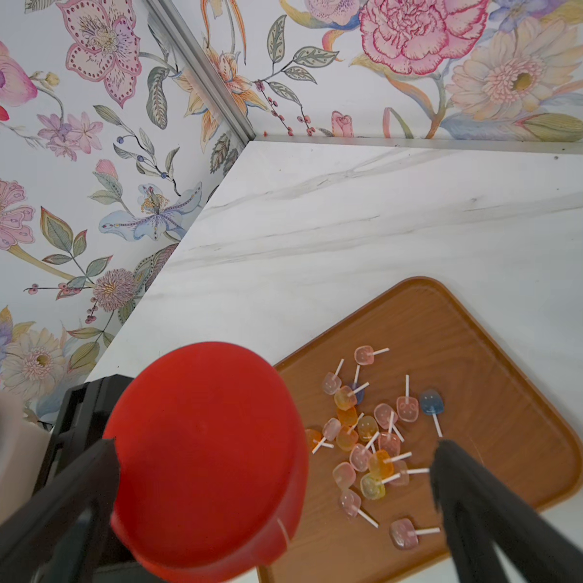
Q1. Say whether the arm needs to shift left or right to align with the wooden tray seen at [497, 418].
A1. Right

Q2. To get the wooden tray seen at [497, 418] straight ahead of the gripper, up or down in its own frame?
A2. Down

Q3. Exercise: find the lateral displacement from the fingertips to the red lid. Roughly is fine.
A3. Left 0.02 m

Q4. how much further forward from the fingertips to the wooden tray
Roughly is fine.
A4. 0.15 m

